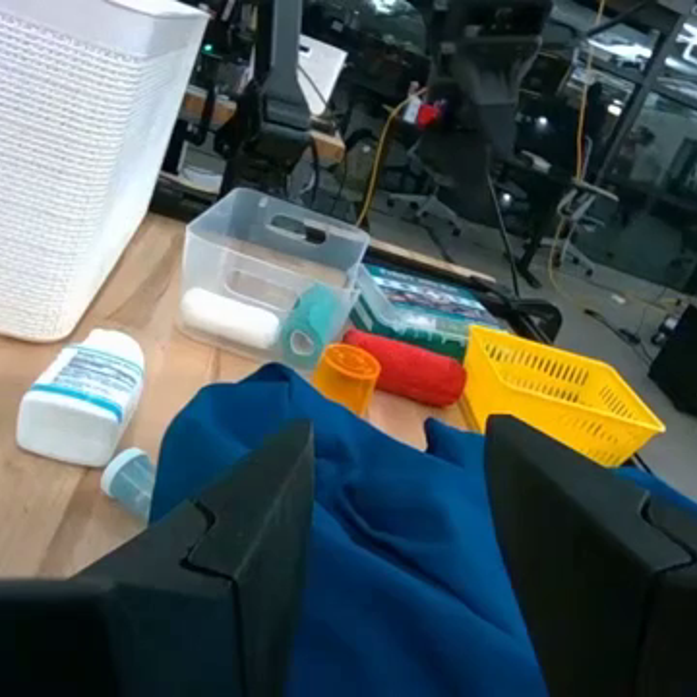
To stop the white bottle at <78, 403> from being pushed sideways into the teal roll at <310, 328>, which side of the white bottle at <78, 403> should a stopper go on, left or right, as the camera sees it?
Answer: right
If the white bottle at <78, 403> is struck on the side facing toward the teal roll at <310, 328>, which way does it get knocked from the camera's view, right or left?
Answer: left
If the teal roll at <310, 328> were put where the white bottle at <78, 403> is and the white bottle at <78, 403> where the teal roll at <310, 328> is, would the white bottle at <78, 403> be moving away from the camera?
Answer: yes
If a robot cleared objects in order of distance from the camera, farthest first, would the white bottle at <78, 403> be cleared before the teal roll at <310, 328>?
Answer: no
